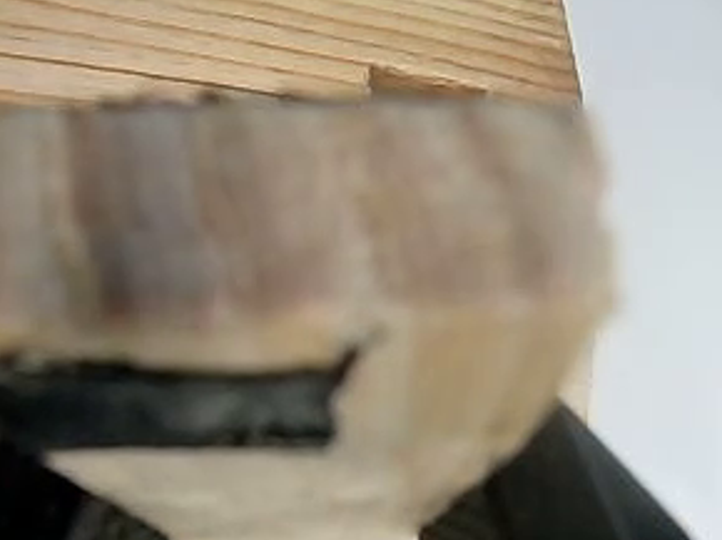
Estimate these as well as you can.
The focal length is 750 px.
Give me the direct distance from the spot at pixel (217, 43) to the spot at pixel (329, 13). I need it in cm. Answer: approx 3.1cm
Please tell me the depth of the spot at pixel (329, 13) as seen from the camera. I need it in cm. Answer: Looks like 17.6cm.
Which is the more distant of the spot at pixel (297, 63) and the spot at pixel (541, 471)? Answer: I'd go with the spot at pixel (297, 63).
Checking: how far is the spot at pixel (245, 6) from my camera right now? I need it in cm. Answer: Around 16.7cm.
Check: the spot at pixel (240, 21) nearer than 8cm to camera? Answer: No.
